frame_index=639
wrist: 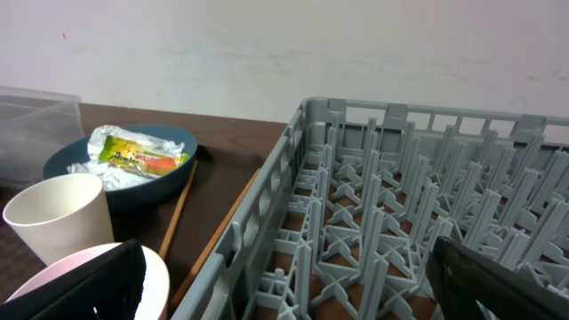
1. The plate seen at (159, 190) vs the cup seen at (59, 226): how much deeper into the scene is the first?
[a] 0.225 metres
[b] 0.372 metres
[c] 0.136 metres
[c]
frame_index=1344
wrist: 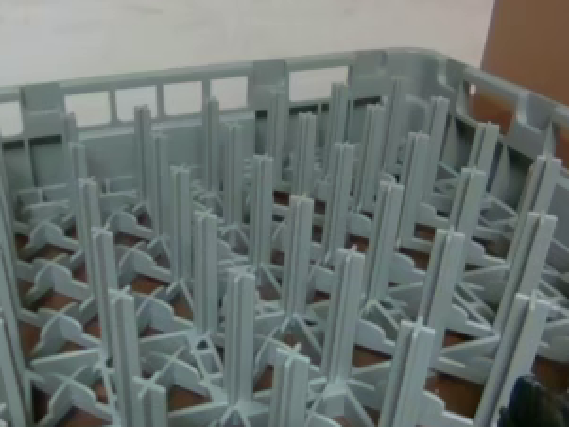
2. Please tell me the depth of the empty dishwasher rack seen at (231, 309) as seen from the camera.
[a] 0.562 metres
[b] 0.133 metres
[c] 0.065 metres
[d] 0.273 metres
[d]
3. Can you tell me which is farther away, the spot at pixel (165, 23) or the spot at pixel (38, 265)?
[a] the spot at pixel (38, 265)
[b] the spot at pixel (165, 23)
[b]
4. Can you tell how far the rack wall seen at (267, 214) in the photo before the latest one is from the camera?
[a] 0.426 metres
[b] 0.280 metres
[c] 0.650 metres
[b]
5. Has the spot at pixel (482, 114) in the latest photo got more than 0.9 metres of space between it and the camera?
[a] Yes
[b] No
[b]
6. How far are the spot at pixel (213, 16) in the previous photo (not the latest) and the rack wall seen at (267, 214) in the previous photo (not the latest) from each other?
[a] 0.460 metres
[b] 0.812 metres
[a]
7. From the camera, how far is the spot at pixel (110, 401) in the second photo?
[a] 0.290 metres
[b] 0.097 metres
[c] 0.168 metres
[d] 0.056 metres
[a]
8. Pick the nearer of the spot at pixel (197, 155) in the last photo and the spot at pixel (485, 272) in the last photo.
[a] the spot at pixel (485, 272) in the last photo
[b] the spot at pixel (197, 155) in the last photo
[a]
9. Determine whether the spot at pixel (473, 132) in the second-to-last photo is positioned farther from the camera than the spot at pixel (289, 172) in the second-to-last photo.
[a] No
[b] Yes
[b]
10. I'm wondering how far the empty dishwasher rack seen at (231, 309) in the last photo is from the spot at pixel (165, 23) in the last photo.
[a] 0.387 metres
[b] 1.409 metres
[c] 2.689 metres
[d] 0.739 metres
[a]
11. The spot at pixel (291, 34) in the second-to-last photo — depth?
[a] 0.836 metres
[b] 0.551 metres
[b]
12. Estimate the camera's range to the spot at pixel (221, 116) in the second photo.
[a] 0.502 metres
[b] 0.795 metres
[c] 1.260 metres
[a]
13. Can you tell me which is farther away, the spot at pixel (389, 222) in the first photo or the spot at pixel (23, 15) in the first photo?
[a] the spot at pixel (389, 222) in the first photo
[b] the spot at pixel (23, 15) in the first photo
[b]
